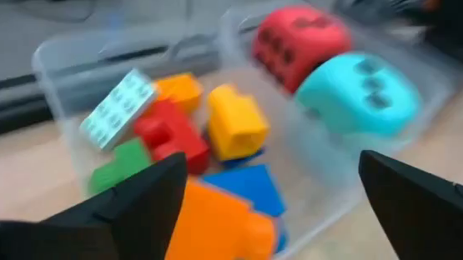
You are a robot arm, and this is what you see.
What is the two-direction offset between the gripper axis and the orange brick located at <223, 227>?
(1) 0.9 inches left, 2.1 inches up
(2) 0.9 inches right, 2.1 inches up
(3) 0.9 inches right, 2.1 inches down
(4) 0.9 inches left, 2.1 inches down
4
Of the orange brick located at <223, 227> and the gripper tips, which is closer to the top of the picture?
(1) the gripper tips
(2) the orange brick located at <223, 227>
1
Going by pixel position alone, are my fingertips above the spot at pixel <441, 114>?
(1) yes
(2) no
2
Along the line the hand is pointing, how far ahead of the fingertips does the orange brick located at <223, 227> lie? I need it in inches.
0.8 inches
